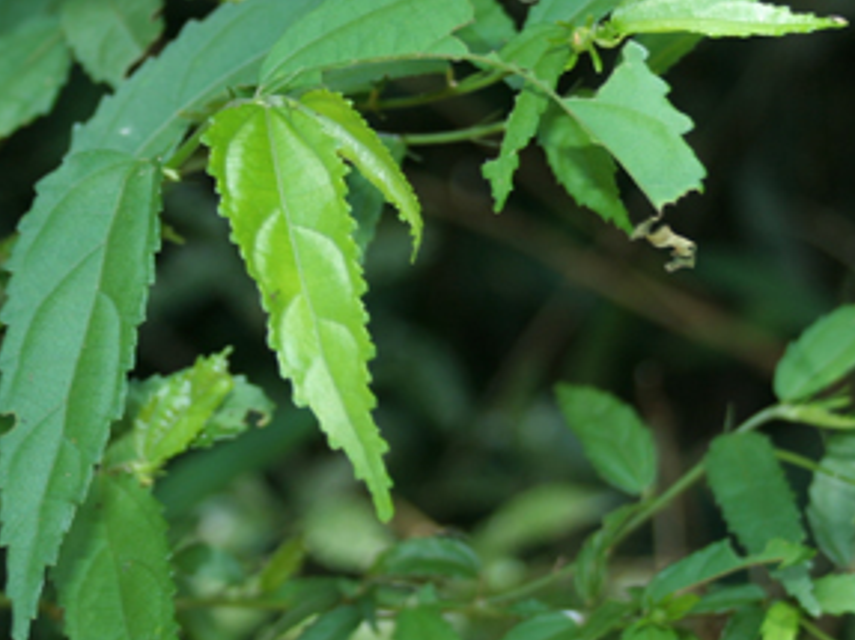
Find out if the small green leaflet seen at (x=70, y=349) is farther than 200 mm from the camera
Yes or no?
Yes

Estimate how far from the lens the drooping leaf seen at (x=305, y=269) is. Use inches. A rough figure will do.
10

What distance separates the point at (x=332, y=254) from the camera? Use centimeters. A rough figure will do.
26

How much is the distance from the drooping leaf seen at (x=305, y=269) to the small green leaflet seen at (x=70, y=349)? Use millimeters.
33

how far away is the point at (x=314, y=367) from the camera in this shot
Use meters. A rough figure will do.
0.26

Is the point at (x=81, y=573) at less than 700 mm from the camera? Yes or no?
Yes

